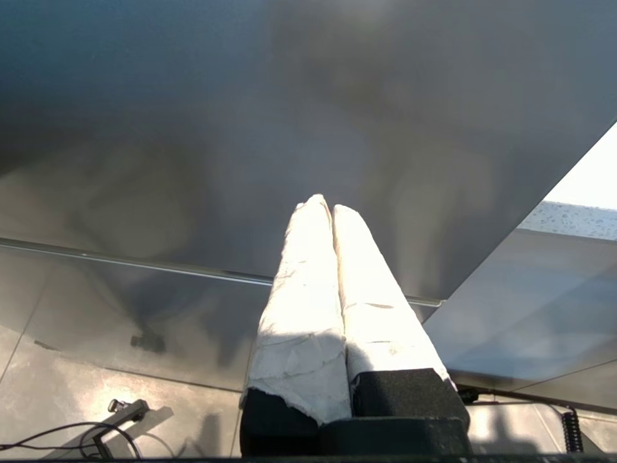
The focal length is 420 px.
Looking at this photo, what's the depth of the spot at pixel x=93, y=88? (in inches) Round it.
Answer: The distance from the camera to the spot at pixel x=93, y=88 is 8 in.
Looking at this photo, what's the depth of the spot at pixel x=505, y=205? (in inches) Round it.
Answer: The distance from the camera to the spot at pixel x=505, y=205 is 10 in.
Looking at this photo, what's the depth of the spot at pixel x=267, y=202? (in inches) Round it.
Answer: The distance from the camera to the spot at pixel x=267, y=202 is 11 in.
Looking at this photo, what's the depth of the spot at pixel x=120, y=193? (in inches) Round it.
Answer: The distance from the camera to the spot at pixel x=120, y=193 is 11 in.
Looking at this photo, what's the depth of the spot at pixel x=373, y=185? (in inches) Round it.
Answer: The distance from the camera to the spot at pixel x=373, y=185 is 10 in.
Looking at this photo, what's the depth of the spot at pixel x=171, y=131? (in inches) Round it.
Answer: The distance from the camera to the spot at pixel x=171, y=131 is 9 in.
